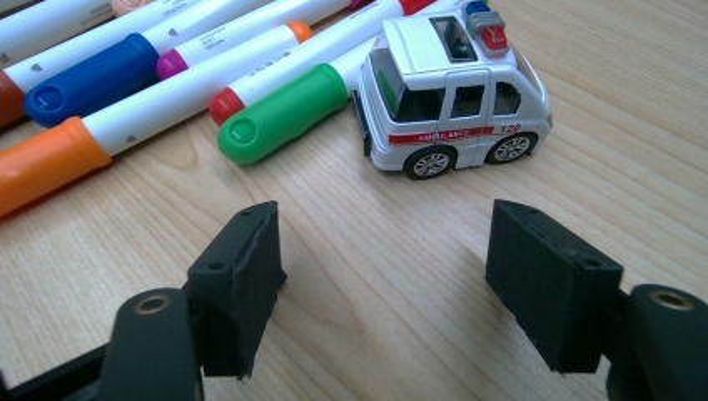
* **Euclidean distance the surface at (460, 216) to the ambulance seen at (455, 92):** 3.9 cm
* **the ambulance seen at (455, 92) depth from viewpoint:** 9.8 cm
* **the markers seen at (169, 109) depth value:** 12.5 cm
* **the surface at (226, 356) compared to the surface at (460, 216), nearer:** the surface at (226, 356)
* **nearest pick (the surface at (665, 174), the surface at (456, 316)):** the surface at (456, 316)
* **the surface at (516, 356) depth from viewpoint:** 9.4 cm
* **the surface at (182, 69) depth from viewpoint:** 13.3 cm
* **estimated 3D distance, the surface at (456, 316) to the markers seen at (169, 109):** 11.5 cm
